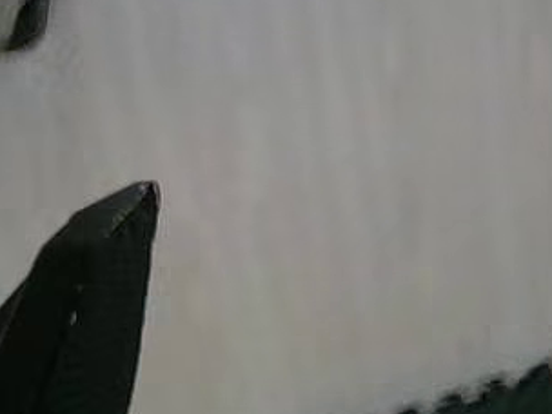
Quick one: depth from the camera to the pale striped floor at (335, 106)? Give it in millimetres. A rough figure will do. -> 625 mm
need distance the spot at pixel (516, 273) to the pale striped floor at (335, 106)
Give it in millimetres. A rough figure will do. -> 279 mm
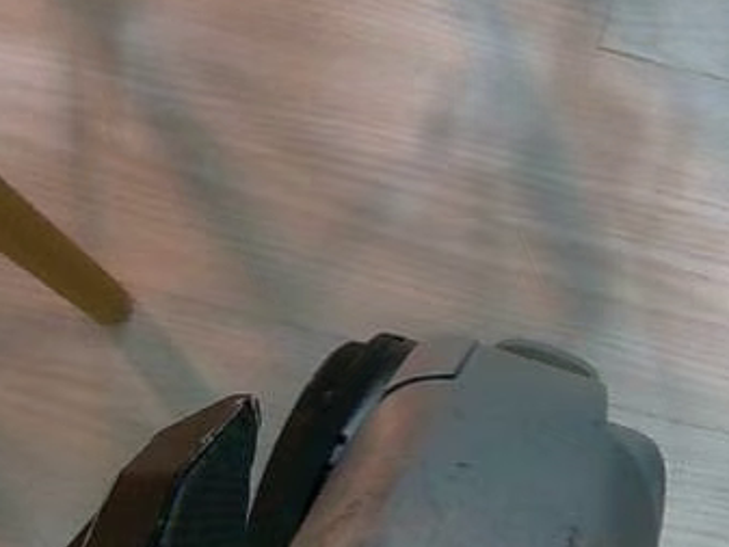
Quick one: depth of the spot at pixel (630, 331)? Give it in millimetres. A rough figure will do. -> 540 mm
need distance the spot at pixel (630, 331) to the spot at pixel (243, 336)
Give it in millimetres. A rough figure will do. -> 242 mm
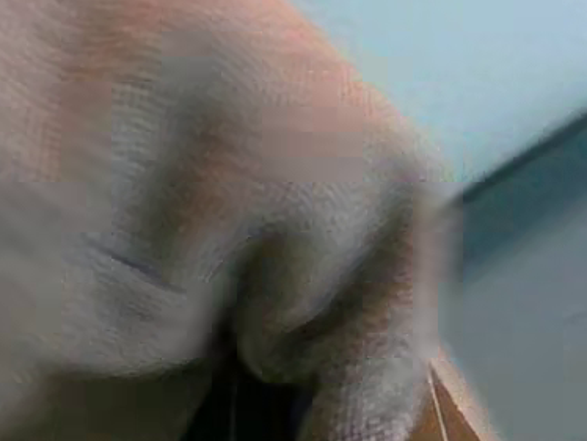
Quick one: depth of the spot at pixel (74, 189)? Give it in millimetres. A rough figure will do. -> 68 mm
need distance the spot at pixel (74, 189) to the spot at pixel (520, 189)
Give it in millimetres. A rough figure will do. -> 857 mm
